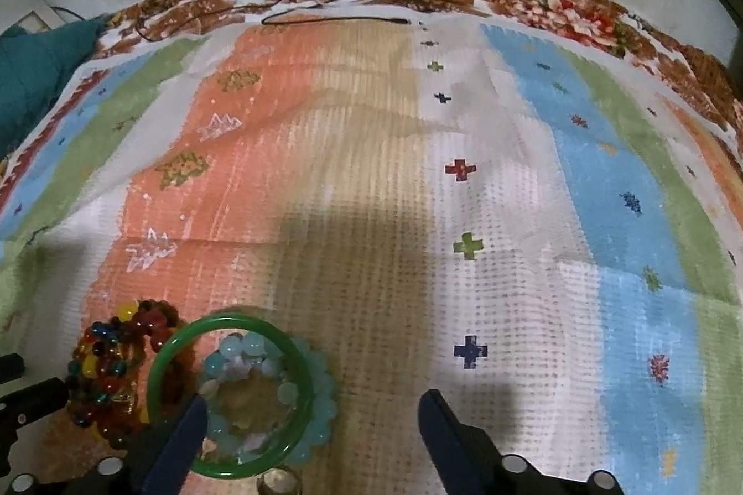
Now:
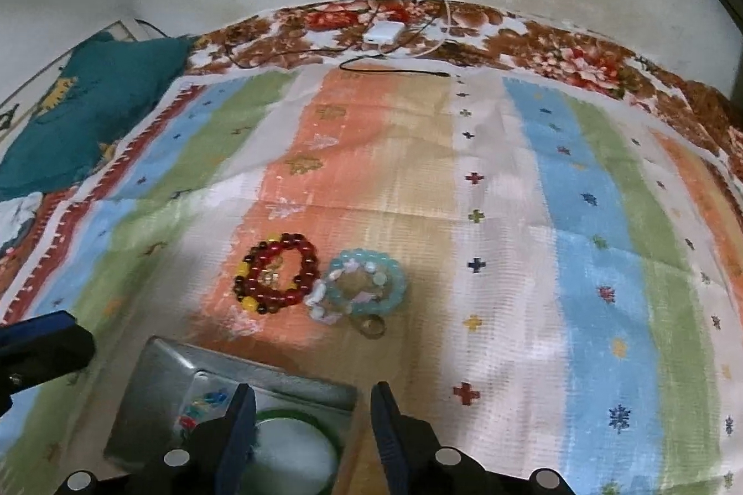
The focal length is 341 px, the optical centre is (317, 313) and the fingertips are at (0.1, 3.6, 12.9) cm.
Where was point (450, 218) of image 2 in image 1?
[421, 250]
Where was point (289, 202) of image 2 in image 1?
[159, 236]
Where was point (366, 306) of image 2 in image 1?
[268, 450]
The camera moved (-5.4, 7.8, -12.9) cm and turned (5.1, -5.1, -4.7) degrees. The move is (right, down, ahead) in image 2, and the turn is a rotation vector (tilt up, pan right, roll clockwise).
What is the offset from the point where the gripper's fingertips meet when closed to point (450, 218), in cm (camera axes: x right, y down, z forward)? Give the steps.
In image 1: (421, 250)
Lens distortion: too large to triangulate
Depth ≈ 29.9 cm
Right of the camera ≈ 12.6 cm
Down from the camera ≈ -9.1 cm
Offset = (right, down, depth) - fingertips = (12.6, -9.1, 29.9) - (0.1, 3.6, 12.9) = (12.5, -12.7, 17.0) cm
If I closed now, would that point be between the fingertips? no
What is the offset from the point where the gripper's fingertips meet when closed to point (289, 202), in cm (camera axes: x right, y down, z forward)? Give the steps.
In image 1: (159, 236)
Lens distortion: too large to triangulate
Depth ≈ 34.6 cm
Right of the camera ≈ -3.0 cm
Down from the camera ≈ -11.7 cm
Offset = (right, down, depth) - fingertips = (-3.0, -11.7, 34.6) - (0.1, 3.6, 12.9) = (-3.1, -15.3, 21.7) cm
If I closed now, would that point be between the fingertips? no
